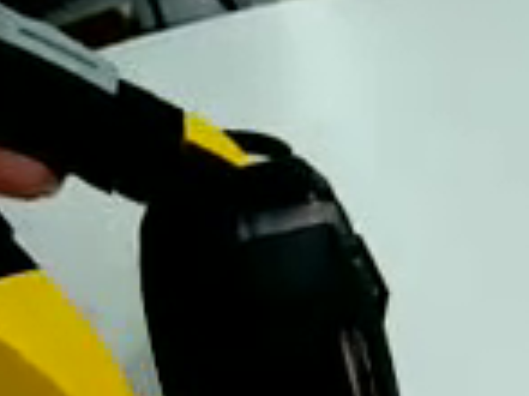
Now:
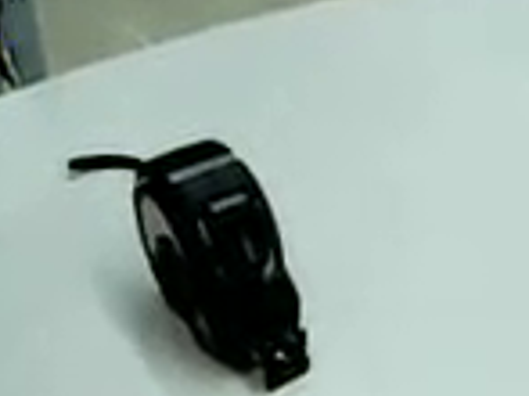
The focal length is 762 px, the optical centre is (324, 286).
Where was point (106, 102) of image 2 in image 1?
[284, 55]
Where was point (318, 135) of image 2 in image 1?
out of view
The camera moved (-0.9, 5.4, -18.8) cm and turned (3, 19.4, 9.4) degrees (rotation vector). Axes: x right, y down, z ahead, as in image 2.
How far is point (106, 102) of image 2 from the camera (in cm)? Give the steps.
Same point in image 1: (284, 55)
Lens distortion: too large to triangulate
Depth ≈ 59.6 cm
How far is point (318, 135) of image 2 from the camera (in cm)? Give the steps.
Same point in image 1: out of view, so can't triangulate
Depth ≈ 50.0 cm
